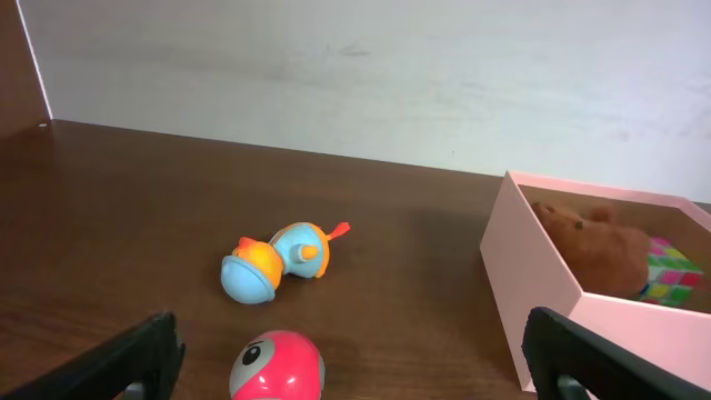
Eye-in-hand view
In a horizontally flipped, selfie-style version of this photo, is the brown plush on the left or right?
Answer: left
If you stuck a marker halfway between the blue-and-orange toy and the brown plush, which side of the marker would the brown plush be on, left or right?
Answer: right
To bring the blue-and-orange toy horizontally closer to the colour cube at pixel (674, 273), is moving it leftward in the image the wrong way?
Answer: yes
